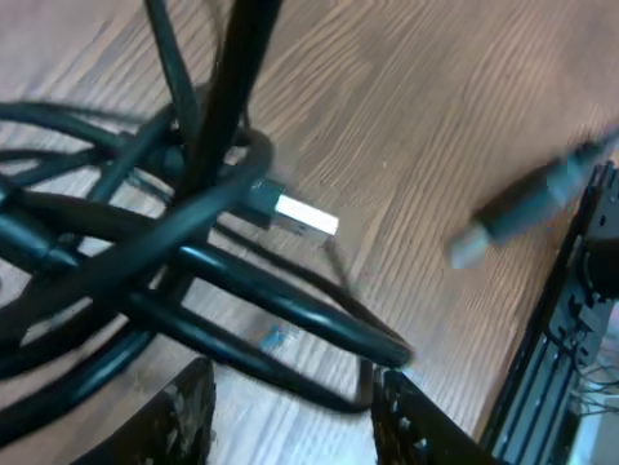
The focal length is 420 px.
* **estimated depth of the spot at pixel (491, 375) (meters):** 0.413
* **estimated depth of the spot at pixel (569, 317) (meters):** 0.427
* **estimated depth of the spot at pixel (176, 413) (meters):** 0.067
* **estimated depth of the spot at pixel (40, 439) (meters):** 0.268
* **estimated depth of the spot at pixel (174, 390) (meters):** 0.074
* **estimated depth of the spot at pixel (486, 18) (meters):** 0.506
